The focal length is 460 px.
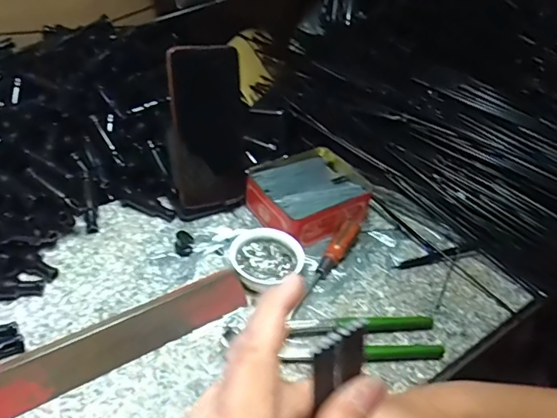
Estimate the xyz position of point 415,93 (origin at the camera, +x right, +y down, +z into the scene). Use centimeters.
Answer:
(17.9, -15.0, 60.5)

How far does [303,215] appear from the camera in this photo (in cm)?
49.6

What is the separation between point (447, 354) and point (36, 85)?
1.748 feet

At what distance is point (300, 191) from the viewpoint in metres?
0.54

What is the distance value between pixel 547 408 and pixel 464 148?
0.31m

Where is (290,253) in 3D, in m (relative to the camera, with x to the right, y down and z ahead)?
(0.012, 0.046, 0.487)

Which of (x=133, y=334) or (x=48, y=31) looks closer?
(x=133, y=334)

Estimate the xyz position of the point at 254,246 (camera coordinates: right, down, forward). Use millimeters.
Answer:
(-26, 40, 493)

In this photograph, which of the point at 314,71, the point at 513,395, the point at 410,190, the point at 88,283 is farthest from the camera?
the point at 314,71

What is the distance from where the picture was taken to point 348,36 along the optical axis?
72.8 centimetres

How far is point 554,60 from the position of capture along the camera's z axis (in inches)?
24.25

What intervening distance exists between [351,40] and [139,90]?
1.121 ft

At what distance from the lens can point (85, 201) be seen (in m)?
0.50

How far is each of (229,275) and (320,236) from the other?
0.417 ft

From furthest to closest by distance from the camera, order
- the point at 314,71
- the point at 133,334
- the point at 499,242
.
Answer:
the point at 314,71
the point at 499,242
the point at 133,334

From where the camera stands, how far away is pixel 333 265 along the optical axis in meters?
0.49

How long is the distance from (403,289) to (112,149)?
0.36 metres

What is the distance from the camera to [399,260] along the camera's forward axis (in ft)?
1.70

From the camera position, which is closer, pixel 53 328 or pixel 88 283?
pixel 53 328

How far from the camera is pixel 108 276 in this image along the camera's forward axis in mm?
457

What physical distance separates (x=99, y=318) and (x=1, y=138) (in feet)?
0.73

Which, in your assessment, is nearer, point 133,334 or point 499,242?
point 133,334

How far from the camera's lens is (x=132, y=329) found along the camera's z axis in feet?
1.30
